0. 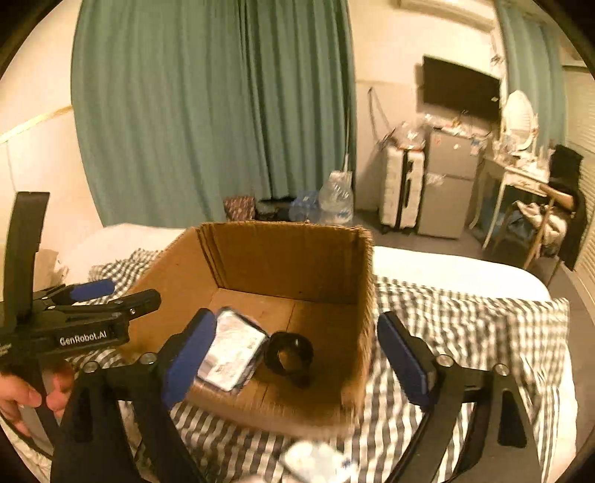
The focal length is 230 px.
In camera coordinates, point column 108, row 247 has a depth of 57.1 cm.
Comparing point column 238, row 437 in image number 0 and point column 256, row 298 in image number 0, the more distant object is point column 256, row 298 in image number 0.
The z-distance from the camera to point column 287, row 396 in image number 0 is 23.7 cm.
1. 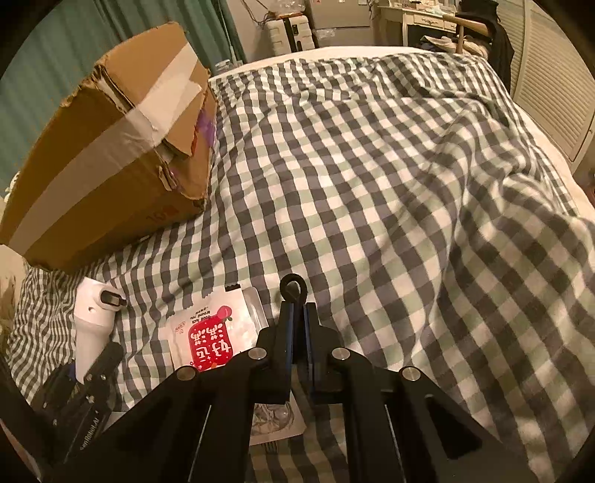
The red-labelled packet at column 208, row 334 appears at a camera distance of 13.5 cm.
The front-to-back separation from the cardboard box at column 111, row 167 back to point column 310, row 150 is 6.6 cm.
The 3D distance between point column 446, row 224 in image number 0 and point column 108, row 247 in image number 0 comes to 199.8 cm.
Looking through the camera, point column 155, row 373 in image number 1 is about 13.1 cm away.
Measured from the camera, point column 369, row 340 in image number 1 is 10.4 cm away.
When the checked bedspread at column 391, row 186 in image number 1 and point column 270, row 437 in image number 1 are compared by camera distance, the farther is the checked bedspread at column 391, row 186 in image number 1.
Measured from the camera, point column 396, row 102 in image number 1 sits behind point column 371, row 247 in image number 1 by 3.7 cm.
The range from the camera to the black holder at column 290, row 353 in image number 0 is 24.7 cm.
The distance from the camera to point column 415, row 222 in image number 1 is 11.5 cm.
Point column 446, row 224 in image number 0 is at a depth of 147.2 cm.
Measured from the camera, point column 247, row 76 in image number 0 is 158.2 cm away.
